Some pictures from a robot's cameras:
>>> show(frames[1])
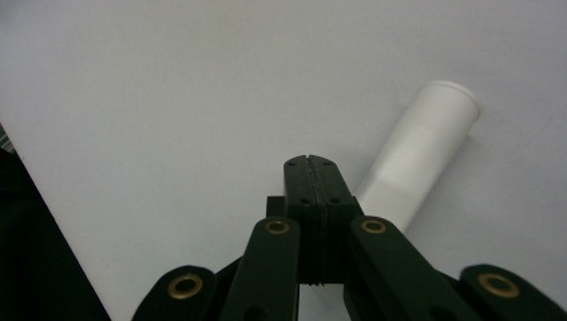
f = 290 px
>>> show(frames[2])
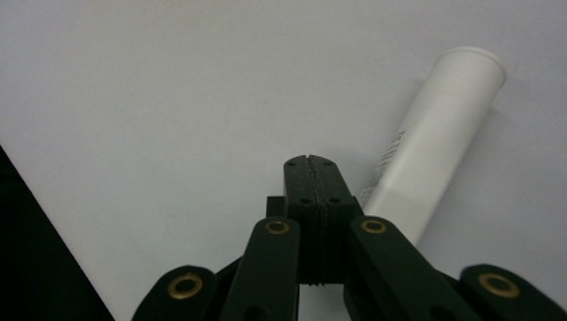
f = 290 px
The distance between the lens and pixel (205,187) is 13 cm.
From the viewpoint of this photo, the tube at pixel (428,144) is 12 cm away.
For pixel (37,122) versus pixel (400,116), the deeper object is pixel (37,122).
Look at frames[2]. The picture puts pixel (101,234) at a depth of 13 cm.
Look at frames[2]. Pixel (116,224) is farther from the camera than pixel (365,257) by 7 cm.
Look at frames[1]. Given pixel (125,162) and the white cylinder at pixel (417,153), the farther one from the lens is pixel (125,162).
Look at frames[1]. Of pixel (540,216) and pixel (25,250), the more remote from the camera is pixel (25,250).
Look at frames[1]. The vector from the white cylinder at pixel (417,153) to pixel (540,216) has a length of 5 cm.
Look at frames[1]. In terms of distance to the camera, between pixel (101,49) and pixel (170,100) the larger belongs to pixel (101,49).
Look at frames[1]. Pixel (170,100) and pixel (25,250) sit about 11 cm from each other.
